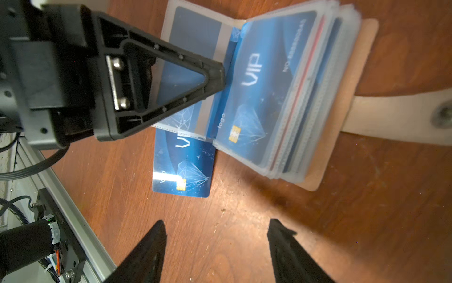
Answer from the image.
If the only one of the loose card at pixel (x=183, y=171) and the snap strap at pixel (x=403, y=117) left unmoved is the one nearest the lens, is the loose card at pixel (x=183, y=171) left unmoved?
no
Project the centers of the loose card at pixel (x=183, y=171) and the VIP card at pixel (x=259, y=81) onto the image's horizontal axis. Which end of the resulting interval, left or right, comes from the loose card at pixel (x=183, y=171)?
left
Which way in the image would the VIP card at pixel (x=259, y=81) need to slide to cover the loose card at pixel (x=183, y=171), left or right?
left
Suppose the image is rotated 180 degrees. Which of the loose card at pixel (x=183, y=171) or the snap strap at pixel (x=403, y=117) would end up nearer the top edge?
the loose card
